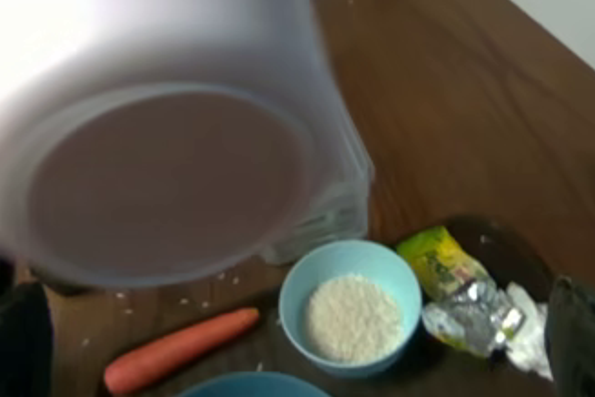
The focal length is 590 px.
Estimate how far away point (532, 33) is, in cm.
82.5
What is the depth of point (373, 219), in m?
0.616
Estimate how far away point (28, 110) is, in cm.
8.2
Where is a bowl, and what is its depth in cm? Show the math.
Location: (355, 255)
Endpoints: (308, 356), (395, 254)
Size in the image = √((395 − 308)² + (356 − 254)²) = 134 px
Real size ≈ 11.5 cm
Depth = focal length × real size / size in the image = 590 × 11.5 / 134 = 50.6 cm
